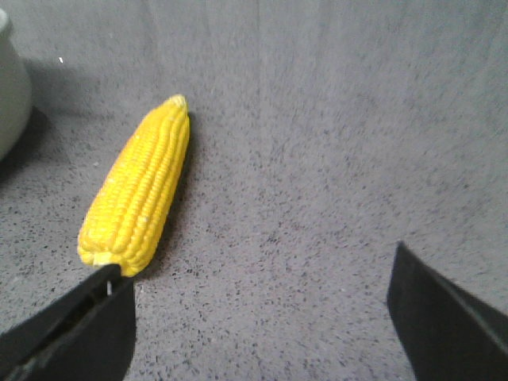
**Question:** Is the robot's tool lined up with the corn @ [121, 232], allowing 4 centimetres of error?
**Answer:** no

**Question:** Quick check: fingertips to the corn @ [121, 232], along the approach axis, how far? Tell me briefly.
**Answer:** 12.2 centimetres in the pointing direction.

